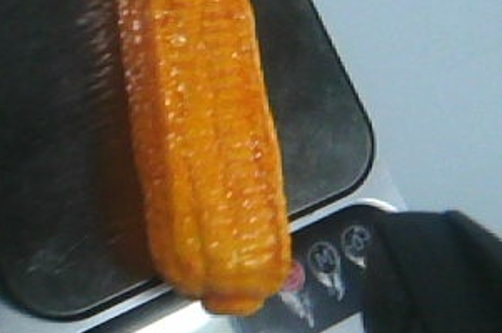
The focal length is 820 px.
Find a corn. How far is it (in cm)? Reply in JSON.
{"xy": [204, 134], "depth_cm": 22.2}
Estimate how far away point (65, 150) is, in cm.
24.9
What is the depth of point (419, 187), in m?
0.324
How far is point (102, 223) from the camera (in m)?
0.246
